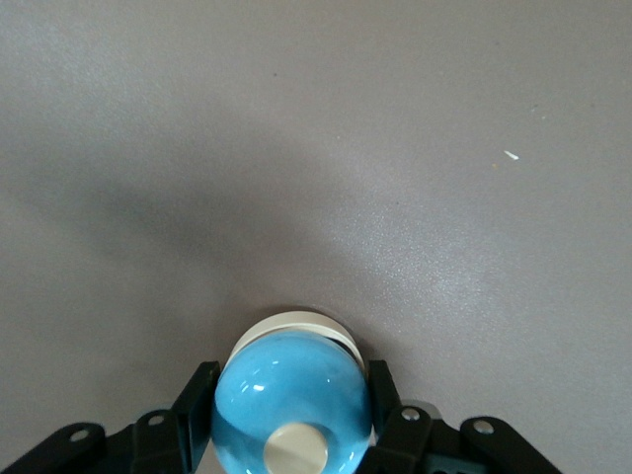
(1) is the blue bell @ (291, 401) more distant from the lens than the surface at (169, 315)
Solution: No
(2) I need the actual distance from the blue bell @ (291, 401) to the surface at (354, 303), not the on-screen one. No need to be exact. Answer in a sentence.
Solution: My estimate is 5cm.
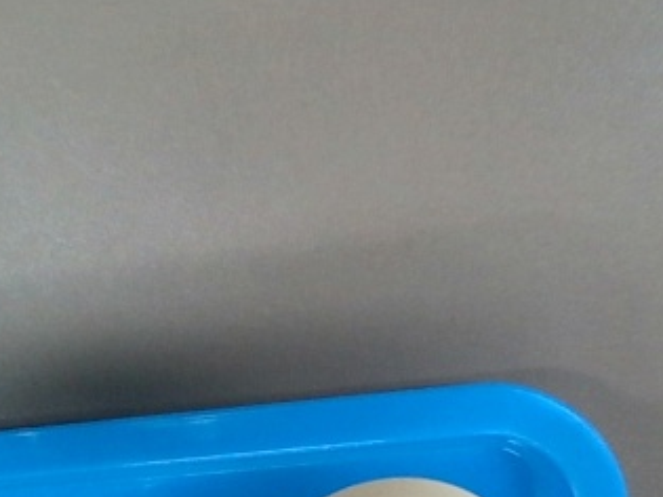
(3) I need the actual distance from the surface at (493, 310) to the surface at (171, 209), not the on-screen one. No need to be exact. Answer in a sentence.
Solution: My estimate is 10cm.
